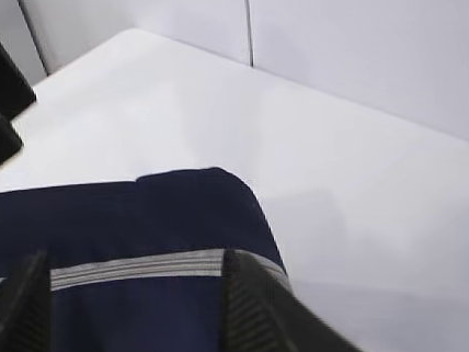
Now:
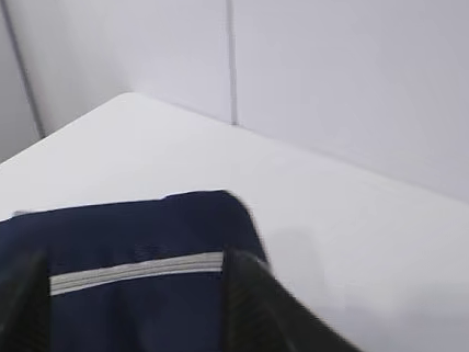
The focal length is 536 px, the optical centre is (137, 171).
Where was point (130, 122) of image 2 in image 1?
[134, 64]
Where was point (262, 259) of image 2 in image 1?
[262, 255]
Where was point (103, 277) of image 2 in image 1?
[59, 281]
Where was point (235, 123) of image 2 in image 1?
[251, 64]
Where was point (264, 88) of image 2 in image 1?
[283, 24]
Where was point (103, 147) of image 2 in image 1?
[103, 93]
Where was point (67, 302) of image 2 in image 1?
hidden
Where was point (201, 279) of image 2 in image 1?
[181, 285]
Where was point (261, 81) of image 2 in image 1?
[280, 17]
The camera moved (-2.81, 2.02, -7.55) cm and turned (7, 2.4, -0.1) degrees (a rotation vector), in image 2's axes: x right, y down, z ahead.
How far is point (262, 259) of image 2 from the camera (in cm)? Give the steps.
In image 1: (262, 255)
Lens distortion: small
Without the rotation = (262, 255) rotated by (-7, -2.4, 0.1) degrees = (241, 323)
Disparity in y = 323 - 259 = 64 px
Pixels from centre = 323 - 171 = 152 px
Depth = (focal length * move down - pixels from centre * move ahead) / disparity = (536 * 2.02 - 152 * (-7.55)) / 64 = (1082.72 - (-1147.6)) / 64 = 2230.32 / 64 = 34.8 cm
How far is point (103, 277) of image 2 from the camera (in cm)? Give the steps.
In image 1: (59, 281)
Lens distortion: small
Without the rotation = (59, 281) rotated by (-7, -2.4, 0.1) degrees = (33, 352)
Disparity in y = 352 - 277 = 75 px
Pixels from centre = 352 - 171 = 181 px
Depth = (focal length * move down - pixels from centre * move ahead) / disparity = (536 * 2.02 - 181 * (-7.55)) / 75 = (1082.72 - (-1366.55)) / 75 = 2449.27 / 75 = 32.7 cm
